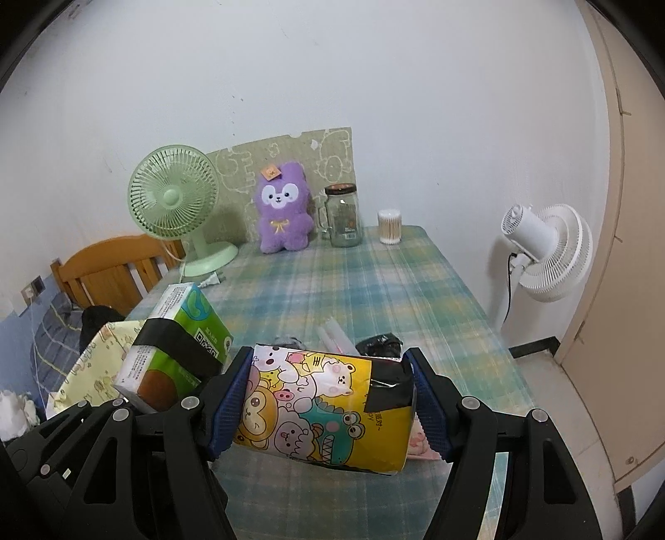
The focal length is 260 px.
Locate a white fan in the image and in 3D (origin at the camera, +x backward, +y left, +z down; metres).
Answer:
(545, 254), at (-0.493, -0.563, -0.084)

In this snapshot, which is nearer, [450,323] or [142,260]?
[450,323]

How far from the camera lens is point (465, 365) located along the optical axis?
0.271 m

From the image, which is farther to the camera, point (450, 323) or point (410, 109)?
point (410, 109)

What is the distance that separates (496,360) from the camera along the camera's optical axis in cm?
26.4

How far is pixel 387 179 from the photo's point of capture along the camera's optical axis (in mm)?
623

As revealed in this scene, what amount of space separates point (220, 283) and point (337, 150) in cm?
43.0

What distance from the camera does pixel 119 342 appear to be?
27.1 cm

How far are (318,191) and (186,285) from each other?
0.578 metres

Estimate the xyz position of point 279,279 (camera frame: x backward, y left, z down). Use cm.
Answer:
(-50.4, 10.1, -1.2)

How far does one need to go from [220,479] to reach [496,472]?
0.266 m

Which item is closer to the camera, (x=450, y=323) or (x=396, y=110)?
(x=450, y=323)

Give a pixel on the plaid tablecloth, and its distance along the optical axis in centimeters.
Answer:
(374, 283), 45.2 centimeters

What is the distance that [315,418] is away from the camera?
0.083m

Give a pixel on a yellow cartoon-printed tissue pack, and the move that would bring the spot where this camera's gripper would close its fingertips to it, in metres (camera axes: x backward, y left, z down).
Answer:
(316,399), offset (0.039, 0.006, 0.006)

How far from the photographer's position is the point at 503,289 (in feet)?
2.598

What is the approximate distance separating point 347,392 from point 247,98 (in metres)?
0.702

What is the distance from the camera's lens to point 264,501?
0.542 ft

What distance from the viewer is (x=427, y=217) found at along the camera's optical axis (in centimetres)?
67.1

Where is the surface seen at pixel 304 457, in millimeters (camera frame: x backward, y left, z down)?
(-77, 9, 62)
